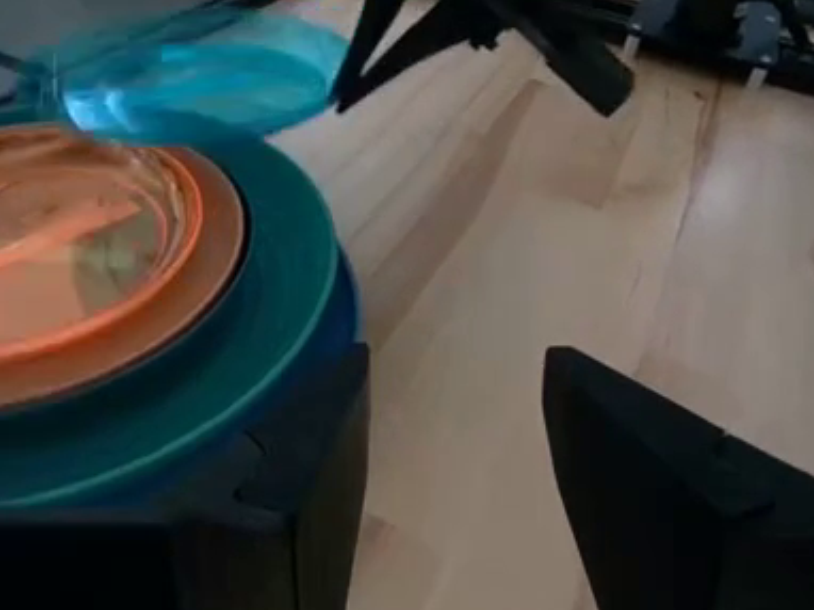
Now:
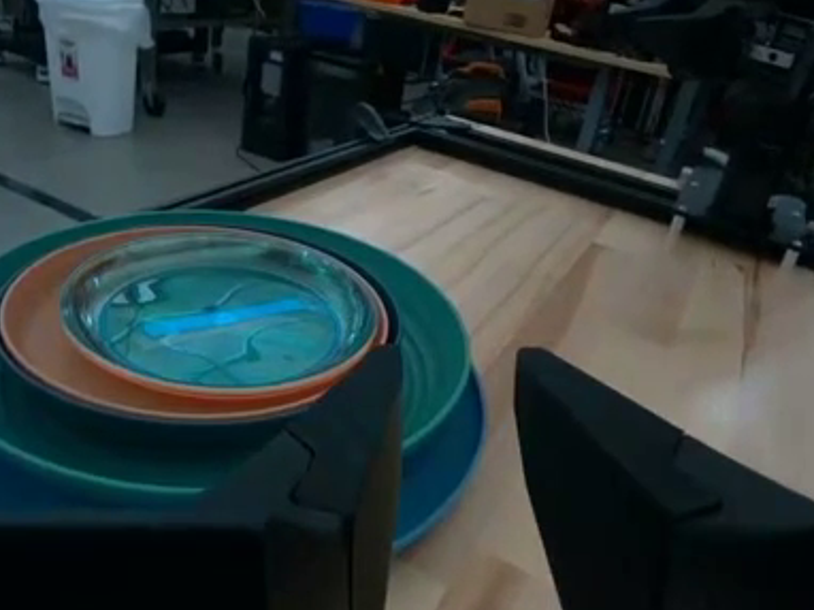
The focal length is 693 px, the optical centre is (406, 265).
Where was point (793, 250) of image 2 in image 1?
[760, 68]
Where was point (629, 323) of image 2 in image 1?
[557, 184]
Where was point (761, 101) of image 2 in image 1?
out of view
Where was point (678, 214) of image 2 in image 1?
[632, 34]
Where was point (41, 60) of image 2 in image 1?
out of view
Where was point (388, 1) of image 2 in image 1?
out of view
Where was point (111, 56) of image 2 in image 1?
out of view
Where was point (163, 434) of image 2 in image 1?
out of view
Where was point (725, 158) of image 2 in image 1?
out of view
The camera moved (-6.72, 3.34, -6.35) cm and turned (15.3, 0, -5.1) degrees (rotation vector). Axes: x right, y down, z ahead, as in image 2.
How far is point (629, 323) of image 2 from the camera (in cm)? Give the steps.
In image 1: (557, 184)
Lens distortion: small
With the camera's turn undone = (557, 184) rotated by (-15.3, 0, 5.1) degrees = (556, 384)
Shift in x = 556 − 629 = -73 px
Pixels from centre = 556 − 406 = 150 px
Depth = (focal length × move right − pixels from centre × move ahead) / shift = (693 × (-6.72) − 150 × (-6.35)) / (-73) = (-4656.96 − (-952.5)) / (-73) = -3704.46 / (-73) = 50.7 cm
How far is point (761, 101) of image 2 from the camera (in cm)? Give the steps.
In image 1: out of view, so can't triangulate
Depth ≈ 63.6 cm
